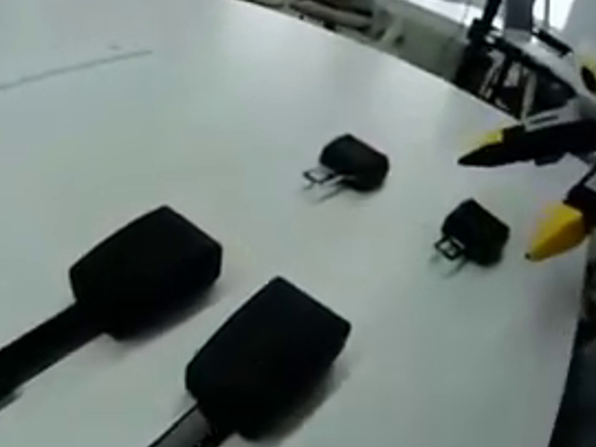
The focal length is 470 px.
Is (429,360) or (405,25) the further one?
(405,25)

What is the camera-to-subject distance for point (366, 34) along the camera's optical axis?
2.508 m

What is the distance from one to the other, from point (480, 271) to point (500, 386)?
10.9 cm

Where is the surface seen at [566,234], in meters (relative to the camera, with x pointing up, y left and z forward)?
(-0.005, -0.193, 0.293)

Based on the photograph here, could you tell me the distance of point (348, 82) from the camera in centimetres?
63.1

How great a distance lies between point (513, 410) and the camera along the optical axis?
247 mm

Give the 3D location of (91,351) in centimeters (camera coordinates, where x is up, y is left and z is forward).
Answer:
(-6.3, 10.0, 20.6)

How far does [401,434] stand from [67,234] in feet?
0.746

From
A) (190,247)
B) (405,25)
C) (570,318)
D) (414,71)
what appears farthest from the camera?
(405,25)

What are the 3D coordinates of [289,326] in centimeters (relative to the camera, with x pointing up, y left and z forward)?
(-4.8, 0.4, 21.5)

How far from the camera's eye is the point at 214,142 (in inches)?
15.65

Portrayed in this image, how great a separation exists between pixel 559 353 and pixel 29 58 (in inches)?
24.45

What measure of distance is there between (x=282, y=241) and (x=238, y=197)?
5.4 centimetres

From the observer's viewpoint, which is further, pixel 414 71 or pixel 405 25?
pixel 405 25

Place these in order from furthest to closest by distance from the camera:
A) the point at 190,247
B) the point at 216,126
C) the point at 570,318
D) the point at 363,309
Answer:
the point at 216,126 → the point at 570,318 → the point at 363,309 → the point at 190,247

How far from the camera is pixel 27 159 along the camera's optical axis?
31.3 centimetres

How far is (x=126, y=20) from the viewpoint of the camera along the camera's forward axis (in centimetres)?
66.5

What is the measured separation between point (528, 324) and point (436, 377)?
0.112m

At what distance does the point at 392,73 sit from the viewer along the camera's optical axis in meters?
0.734

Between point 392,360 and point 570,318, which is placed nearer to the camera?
point 392,360

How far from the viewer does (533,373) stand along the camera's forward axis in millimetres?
276

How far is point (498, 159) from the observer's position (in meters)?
0.383

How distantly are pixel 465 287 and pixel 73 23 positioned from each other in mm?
658
